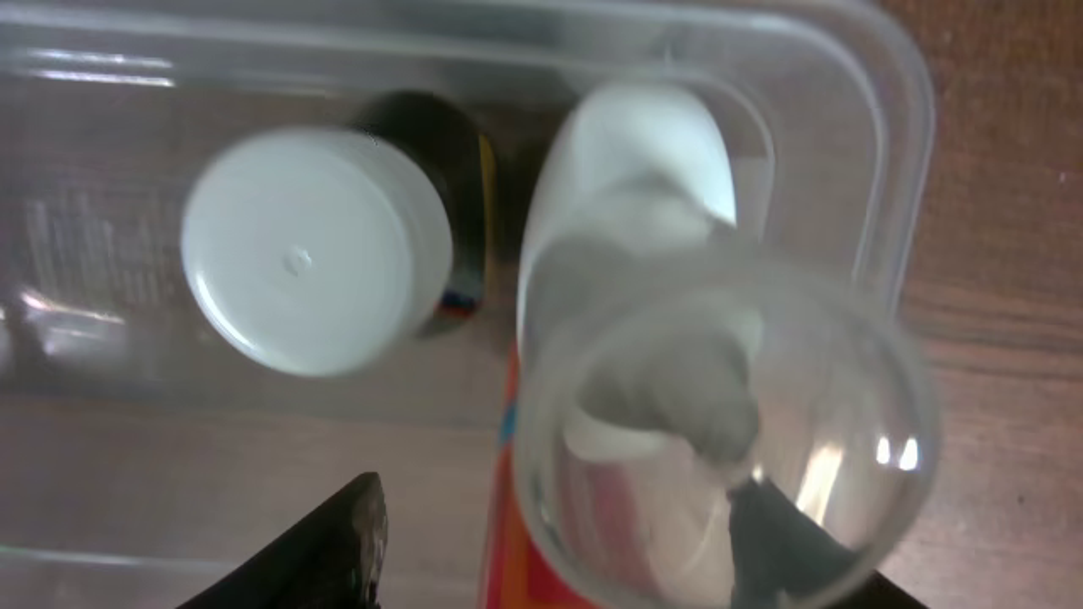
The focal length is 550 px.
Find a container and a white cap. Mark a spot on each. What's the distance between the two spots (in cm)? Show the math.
Container: pixel (178, 449), depth ~ 20.3 cm
White cap: pixel (317, 235), depth ~ 6.3 cm
Difference in the image plane ~ 12.5 cm
Depth difference = 20.3 - 6.3 = 14.0 cm
Total distance = sqrt(difference in the image plane**2 + depth difference**2) = sqrt(12.5**2 + 14.0**2) = 18.8 cm
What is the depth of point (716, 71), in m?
0.166
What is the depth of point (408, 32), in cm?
16.4
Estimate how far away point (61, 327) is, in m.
0.191
